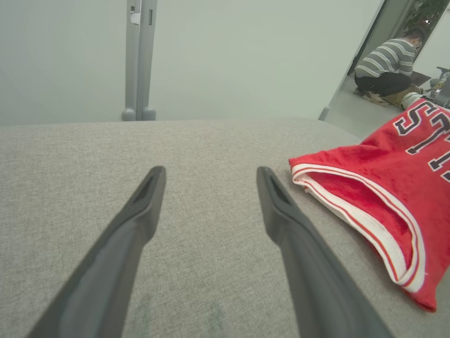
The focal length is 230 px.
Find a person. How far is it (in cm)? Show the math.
Position in the image: (391, 65)
Opposite edges: (377, 47), (408, 85)
Size in the image = sqrt((408 - 377)^2 + (85 - 47)^2) = 49 px
Real size: about 53.1 cm
Depth = focal length * real size / size in the image = 230 * 53.1 / 49 = 249.2 cm
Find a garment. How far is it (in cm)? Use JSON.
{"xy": [410, 188], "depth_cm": 25.6}
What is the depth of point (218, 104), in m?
0.810
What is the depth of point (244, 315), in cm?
15.5
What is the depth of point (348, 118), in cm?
189.8
